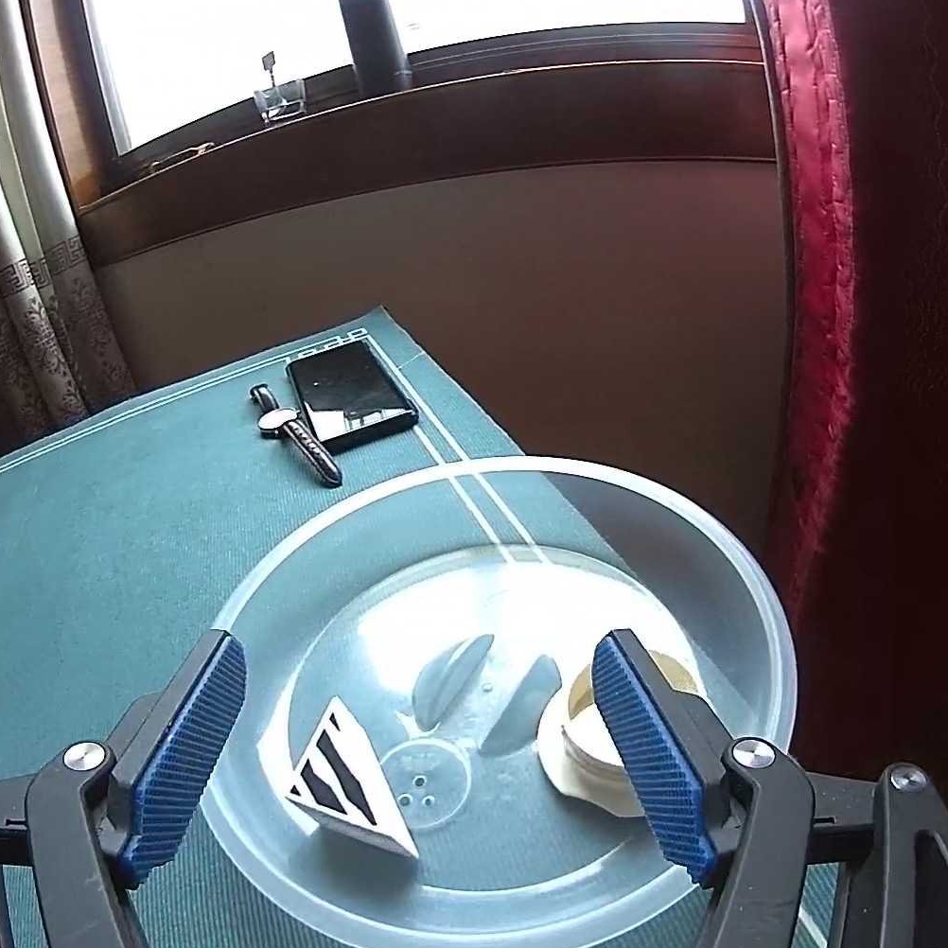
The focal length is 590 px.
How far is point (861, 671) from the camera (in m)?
0.436
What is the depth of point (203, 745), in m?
0.088
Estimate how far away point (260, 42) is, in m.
0.643
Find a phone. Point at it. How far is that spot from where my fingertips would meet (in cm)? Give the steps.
Where the fingertips would meet: at (427, 644), depth ≈ 12.9 cm
Phone: at (348, 395), depth ≈ 43.7 cm
Forward = object depth − fingertip depth = 43.7 − 12.9 = 30.8 cm
Right of the fingertips ≈ -5.7 cm
Down from the fingertips ≈ -10.3 cm
Straight-line distance = √(forward² + right² + down²) = √(30.8² + (-5.7)² + (-10.3)²) = 33.0 cm
